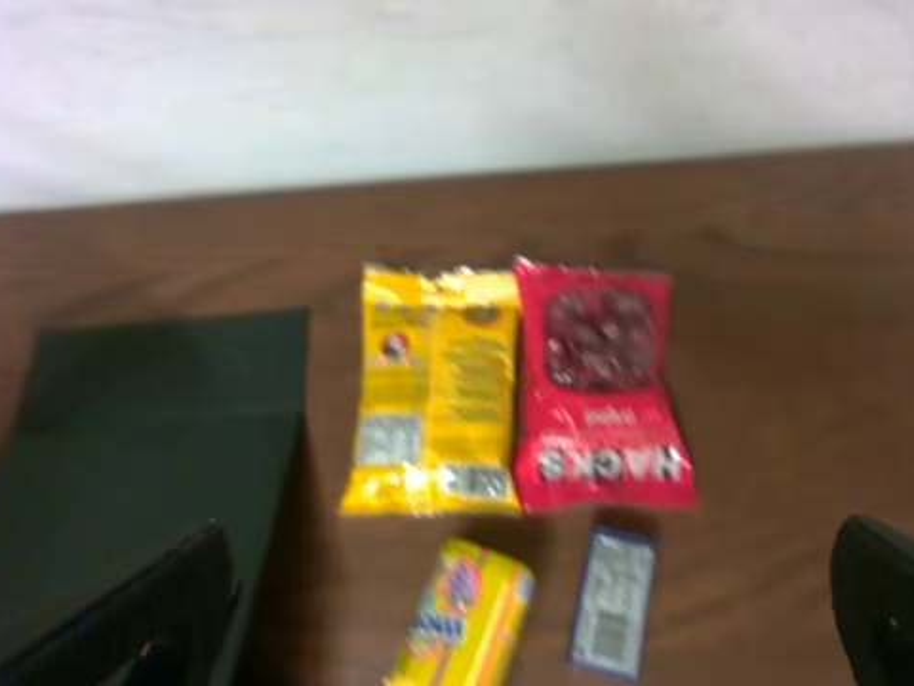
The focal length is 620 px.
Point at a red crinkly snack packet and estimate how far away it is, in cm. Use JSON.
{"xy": [600, 444], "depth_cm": 38.4}
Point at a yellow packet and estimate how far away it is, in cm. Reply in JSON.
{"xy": [440, 322], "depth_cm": 41.8}
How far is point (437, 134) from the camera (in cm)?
48.6
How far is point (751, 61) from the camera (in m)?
0.442
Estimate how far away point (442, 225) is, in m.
0.482
